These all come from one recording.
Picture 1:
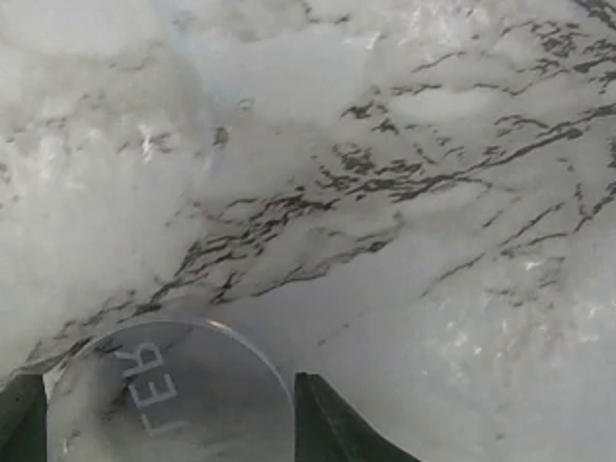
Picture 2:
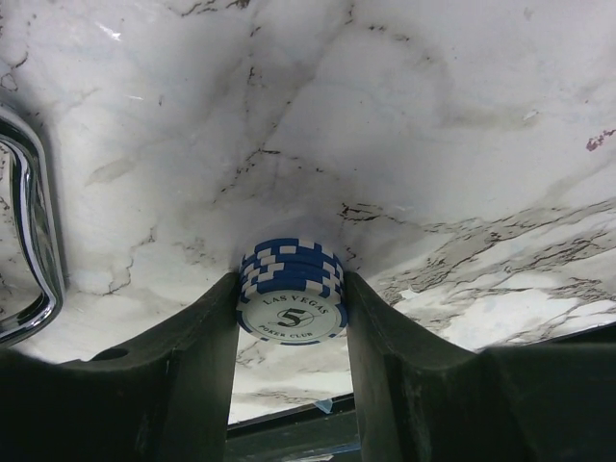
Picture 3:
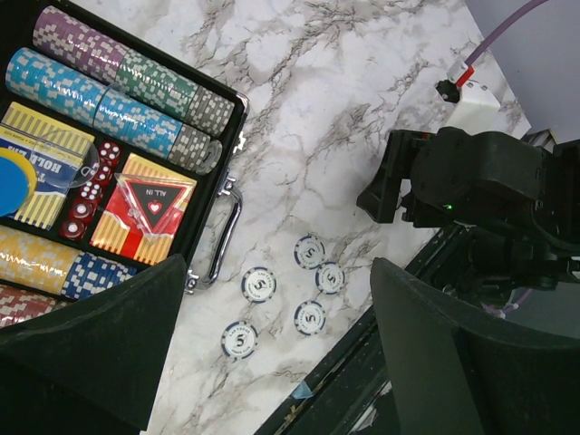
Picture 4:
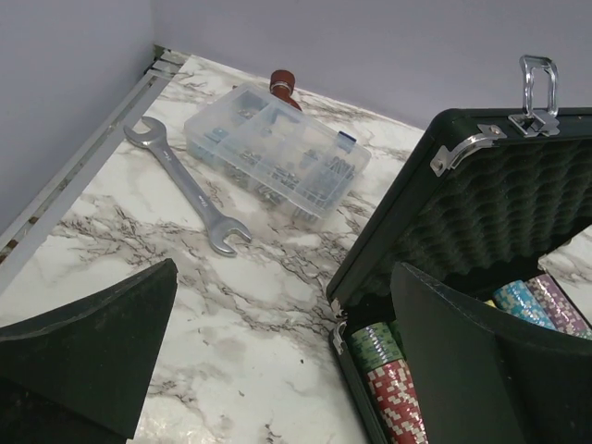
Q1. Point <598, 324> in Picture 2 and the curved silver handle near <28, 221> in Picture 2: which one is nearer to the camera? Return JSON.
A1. {"answer": "curved silver handle near <28, 221> in Picture 2"}

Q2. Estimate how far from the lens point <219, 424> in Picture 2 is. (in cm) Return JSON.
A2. {"answer_cm": 10.8}

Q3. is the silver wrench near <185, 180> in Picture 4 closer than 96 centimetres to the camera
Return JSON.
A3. {"answer": true}

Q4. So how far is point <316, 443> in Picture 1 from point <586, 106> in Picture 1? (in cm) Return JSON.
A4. {"answer_cm": 8.4}

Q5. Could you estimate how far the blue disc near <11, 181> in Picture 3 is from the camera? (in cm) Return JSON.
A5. {"answer_cm": 27.9}

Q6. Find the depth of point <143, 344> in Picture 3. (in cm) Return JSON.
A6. {"answer_cm": 10.8}

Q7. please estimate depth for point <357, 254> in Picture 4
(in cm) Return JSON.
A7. {"answer_cm": 27.0}

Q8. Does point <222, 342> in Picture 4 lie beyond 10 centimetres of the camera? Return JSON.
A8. {"answer": true}

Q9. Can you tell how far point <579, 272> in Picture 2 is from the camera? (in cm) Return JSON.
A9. {"answer_cm": 14.3}

